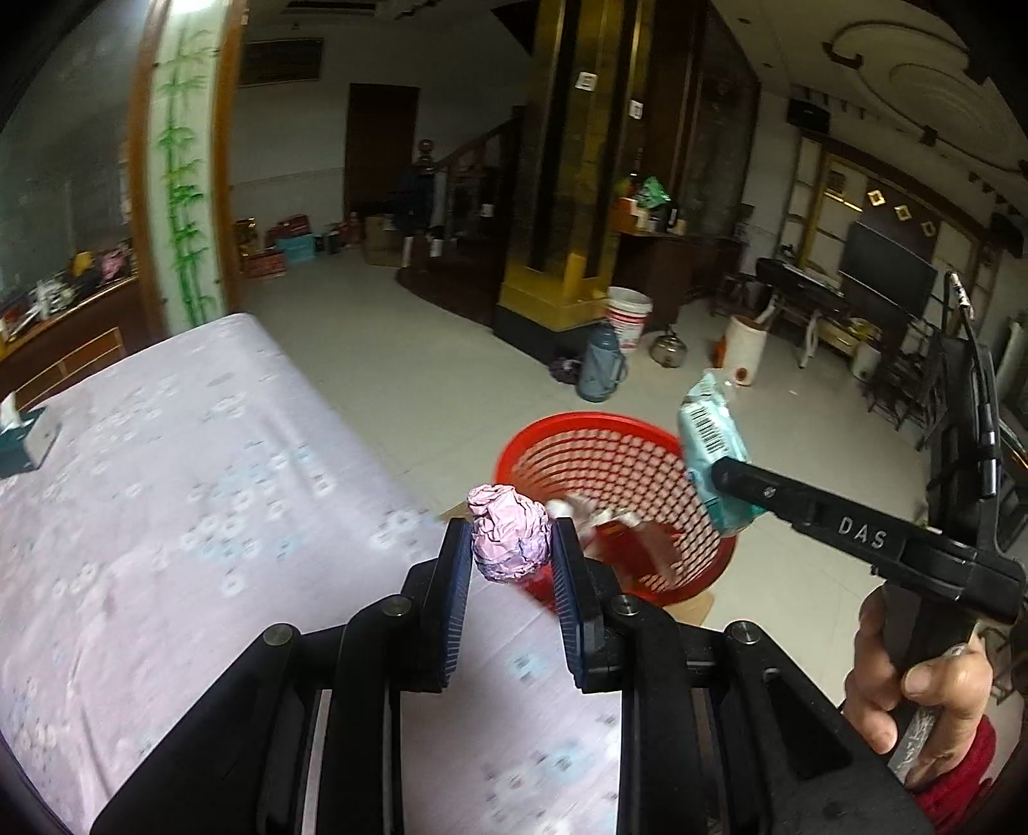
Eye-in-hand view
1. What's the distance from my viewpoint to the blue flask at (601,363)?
~175.9 cm.
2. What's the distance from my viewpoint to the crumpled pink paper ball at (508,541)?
~11.3 cm.
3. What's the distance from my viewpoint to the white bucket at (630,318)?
~221.9 cm.
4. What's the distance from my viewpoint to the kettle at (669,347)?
~227.4 cm.
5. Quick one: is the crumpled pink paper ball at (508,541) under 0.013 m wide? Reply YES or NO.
NO.
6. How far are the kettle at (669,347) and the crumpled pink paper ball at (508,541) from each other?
~242.7 cm.
